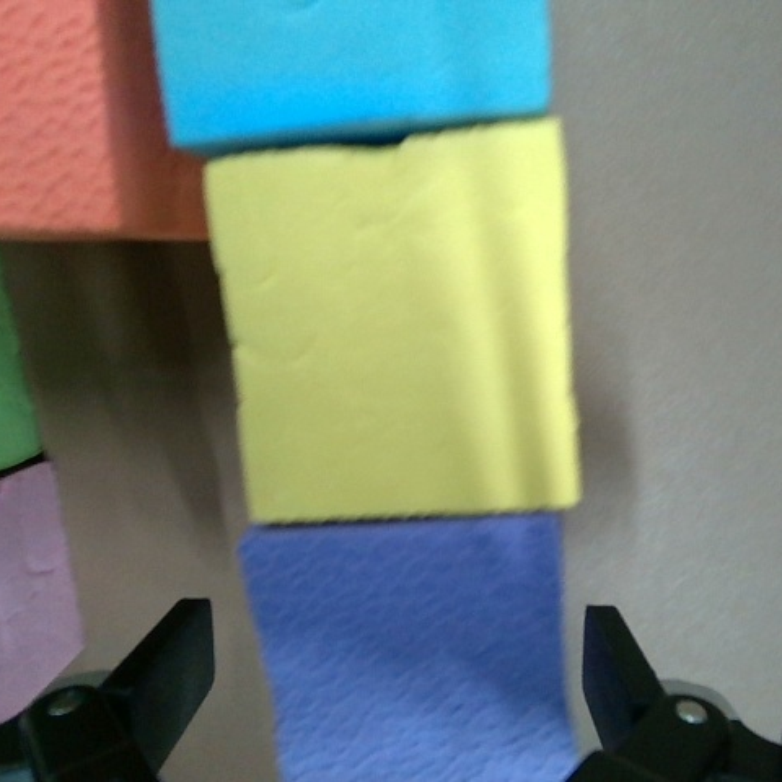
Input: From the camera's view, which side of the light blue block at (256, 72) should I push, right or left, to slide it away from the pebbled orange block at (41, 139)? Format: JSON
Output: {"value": "left"}
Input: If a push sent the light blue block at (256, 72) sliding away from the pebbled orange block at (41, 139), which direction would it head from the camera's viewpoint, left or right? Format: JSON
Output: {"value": "right"}
